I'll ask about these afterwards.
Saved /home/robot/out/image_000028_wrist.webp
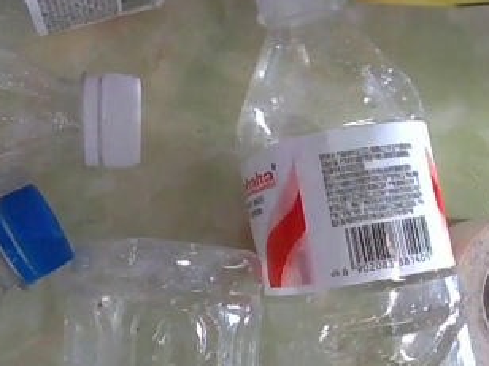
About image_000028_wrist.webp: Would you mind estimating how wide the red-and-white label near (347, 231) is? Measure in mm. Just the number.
62

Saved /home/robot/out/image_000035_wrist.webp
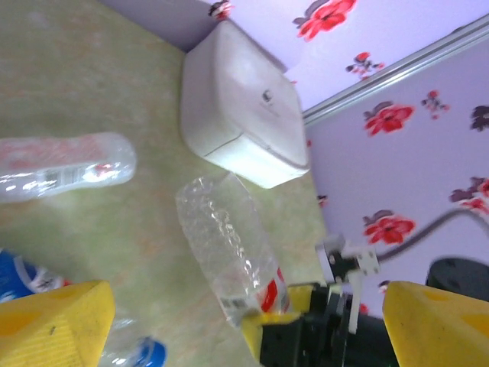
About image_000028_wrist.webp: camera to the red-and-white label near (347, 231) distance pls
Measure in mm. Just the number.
194

